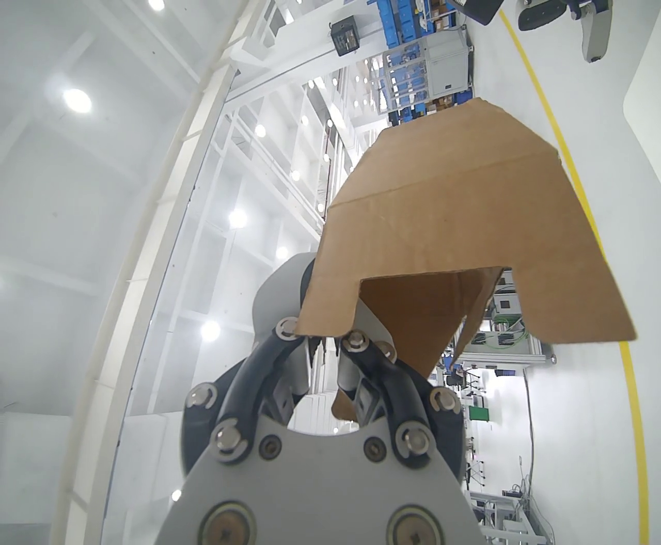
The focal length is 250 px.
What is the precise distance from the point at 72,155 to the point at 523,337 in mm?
6684

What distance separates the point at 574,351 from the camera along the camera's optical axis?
1.88 meters

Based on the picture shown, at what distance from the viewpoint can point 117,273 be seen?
4.22 m

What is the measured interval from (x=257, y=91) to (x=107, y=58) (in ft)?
10.64

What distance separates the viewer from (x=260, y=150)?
678.8 centimetres

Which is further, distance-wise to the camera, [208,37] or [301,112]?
[301,112]

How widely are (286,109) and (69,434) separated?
333.82 inches

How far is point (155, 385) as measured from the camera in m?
4.34

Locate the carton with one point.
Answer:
[463, 207]

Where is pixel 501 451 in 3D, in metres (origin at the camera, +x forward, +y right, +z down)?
(4.234, 3.272, 3.212)

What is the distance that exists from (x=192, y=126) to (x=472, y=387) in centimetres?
914.1

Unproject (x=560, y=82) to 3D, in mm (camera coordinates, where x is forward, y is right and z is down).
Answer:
(1634, 1781, -1447)

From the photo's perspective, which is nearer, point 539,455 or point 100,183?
point 539,455

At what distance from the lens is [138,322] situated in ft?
12.47

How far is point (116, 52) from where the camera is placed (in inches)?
155.76

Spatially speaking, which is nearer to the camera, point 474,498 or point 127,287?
point 474,498

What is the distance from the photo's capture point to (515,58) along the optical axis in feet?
7.67

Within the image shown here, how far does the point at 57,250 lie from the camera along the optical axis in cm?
350.7
